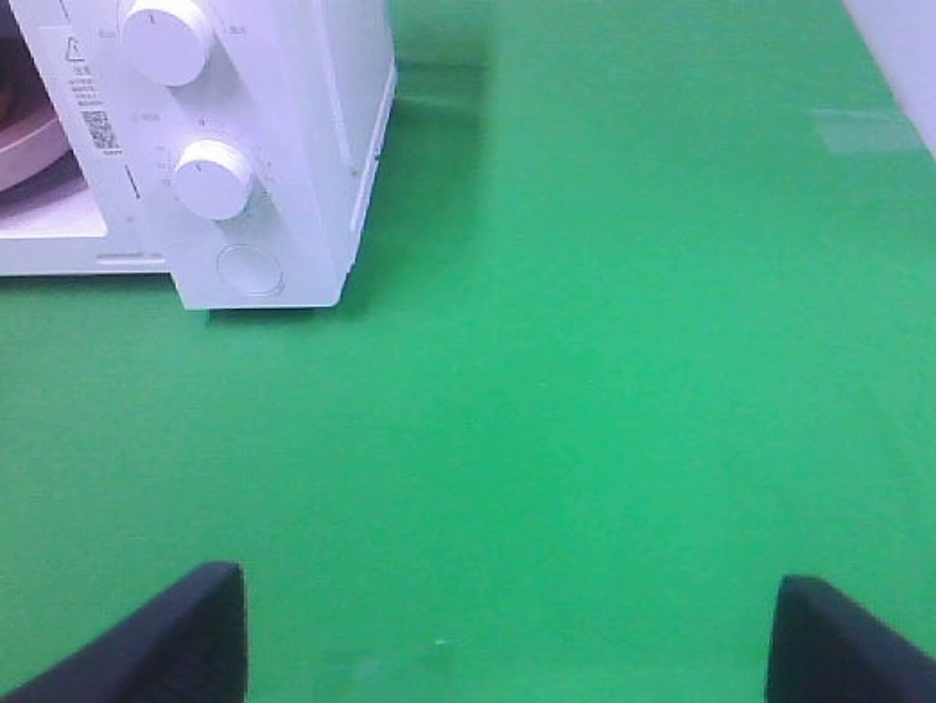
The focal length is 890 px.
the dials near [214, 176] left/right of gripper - left
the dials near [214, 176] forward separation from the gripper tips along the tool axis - 352mm
